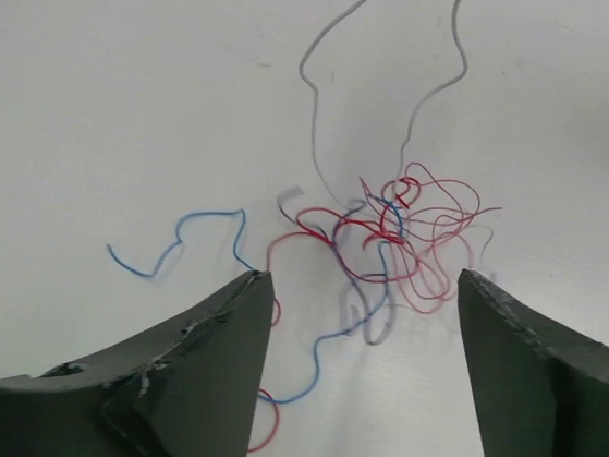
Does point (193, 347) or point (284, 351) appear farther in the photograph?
point (284, 351)

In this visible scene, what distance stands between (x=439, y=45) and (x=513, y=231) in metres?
0.212

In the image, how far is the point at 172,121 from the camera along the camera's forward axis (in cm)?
46.1

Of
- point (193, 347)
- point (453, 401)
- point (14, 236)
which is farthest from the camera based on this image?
point (14, 236)

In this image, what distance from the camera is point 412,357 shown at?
37.4cm

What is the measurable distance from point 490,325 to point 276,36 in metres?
0.448

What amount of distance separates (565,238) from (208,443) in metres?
0.395

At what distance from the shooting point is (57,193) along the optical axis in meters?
0.442

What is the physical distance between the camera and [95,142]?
45.8 cm

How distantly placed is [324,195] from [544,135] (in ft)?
0.737

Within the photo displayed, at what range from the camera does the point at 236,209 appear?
42.7 centimetres

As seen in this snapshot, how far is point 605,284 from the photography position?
38.1 cm

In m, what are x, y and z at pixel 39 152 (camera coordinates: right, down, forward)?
(-0.237, -0.069, 0.457)

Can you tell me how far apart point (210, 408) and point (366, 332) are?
0.299 meters

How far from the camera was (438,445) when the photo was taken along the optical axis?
35.1 centimetres

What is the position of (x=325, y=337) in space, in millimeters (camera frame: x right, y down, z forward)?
(17, 89, 384)

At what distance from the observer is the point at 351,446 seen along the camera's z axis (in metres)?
0.356

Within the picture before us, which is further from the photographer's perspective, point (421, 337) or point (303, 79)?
point (303, 79)

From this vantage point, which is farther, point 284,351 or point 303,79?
point 303,79

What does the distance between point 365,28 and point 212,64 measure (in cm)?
16.1

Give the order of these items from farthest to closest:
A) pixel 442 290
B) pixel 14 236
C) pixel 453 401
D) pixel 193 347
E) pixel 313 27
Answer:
1. pixel 313 27
2. pixel 14 236
3. pixel 442 290
4. pixel 453 401
5. pixel 193 347

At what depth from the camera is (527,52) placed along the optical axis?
46.7 cm

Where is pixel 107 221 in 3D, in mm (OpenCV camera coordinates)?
(-168, -6, 430)
